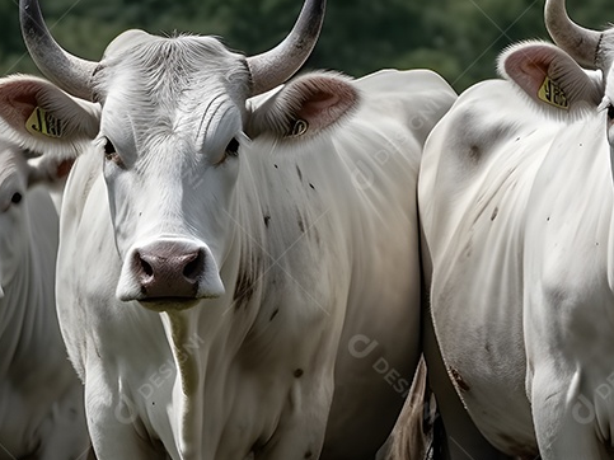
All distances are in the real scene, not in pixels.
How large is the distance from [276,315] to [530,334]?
2.70 feet

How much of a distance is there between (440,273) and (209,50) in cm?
209

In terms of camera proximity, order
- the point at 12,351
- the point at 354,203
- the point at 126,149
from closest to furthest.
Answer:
the point at 126,149 → the point at 354,203 → the point at 12,351

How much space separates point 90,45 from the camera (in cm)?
6594

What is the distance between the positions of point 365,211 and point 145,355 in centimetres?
204

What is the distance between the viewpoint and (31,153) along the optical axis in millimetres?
16385

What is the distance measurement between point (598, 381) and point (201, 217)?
137cm

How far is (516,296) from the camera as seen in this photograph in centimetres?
1267

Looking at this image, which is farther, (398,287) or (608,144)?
(398,287)

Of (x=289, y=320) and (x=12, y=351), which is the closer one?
(x=289, y=320)

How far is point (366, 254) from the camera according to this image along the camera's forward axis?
1356 cm

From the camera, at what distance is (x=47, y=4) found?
69375 millimetres

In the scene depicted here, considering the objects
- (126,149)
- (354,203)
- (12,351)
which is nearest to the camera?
(126,149)

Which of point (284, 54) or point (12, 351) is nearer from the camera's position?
point (284, 54)

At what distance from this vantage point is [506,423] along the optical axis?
42.7 feet

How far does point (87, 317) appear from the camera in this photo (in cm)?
1219

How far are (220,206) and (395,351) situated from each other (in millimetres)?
2686

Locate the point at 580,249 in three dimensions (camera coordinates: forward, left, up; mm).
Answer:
(11640, -839, -61)

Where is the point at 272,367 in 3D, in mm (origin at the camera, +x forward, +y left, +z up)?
(12184, 110, -444)

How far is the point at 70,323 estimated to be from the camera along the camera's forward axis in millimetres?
12945

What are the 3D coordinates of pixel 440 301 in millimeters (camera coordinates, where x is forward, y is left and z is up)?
(13534, -477, -257)

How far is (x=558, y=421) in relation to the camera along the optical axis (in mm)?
11526

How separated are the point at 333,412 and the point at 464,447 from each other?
2.61 feet
